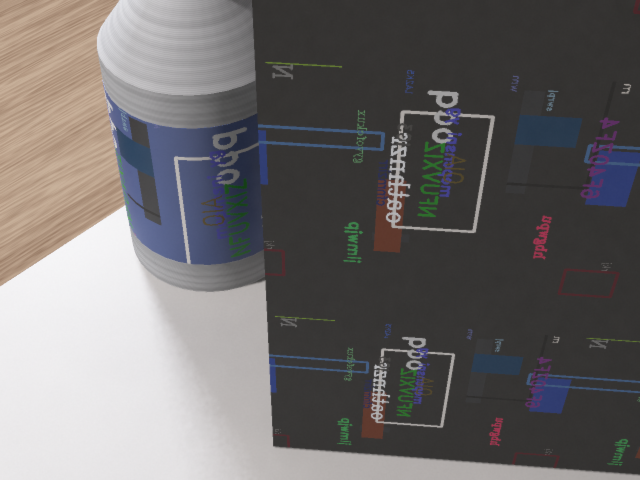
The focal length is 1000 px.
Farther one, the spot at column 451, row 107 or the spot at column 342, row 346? The spot at column 342, row 346.
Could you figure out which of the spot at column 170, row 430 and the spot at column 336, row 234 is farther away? The spot at column 170, row 430.
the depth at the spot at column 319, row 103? 22.7 cm.
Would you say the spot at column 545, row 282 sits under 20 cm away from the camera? No.
